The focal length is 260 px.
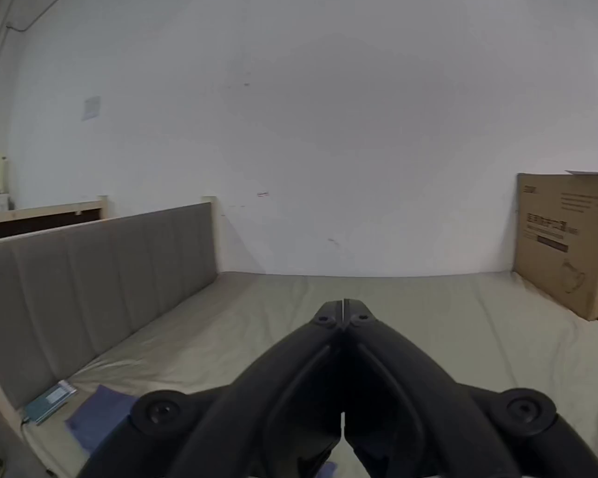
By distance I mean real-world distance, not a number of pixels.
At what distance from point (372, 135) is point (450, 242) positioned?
0.628 m

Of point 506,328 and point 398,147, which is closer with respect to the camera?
point 506,328

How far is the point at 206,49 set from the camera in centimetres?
114.0

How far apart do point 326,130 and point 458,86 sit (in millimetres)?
668

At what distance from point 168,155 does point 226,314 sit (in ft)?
3.087

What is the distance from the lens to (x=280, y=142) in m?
1.171

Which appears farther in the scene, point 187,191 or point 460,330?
point 187,191

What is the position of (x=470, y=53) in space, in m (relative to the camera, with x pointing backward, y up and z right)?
(-0.851, 0.873, 0.804)

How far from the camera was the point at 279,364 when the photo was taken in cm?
7.5

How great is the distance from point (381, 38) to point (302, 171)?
75.1 cm

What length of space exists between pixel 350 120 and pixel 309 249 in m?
0.629

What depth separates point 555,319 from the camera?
0.573 metres

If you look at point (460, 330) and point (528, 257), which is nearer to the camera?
point (460, 330)

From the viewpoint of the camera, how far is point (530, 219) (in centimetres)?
88.5

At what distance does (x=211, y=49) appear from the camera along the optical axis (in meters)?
1.134

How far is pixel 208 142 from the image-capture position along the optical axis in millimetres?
1247

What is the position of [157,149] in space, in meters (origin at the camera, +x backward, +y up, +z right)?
(-1.323, 0.467, -0.822)

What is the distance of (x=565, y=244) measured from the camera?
648mm

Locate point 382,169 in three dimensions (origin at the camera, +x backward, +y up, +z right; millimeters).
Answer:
(-1100, 305, 369)

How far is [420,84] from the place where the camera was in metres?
0.962

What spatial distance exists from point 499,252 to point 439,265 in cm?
33.3
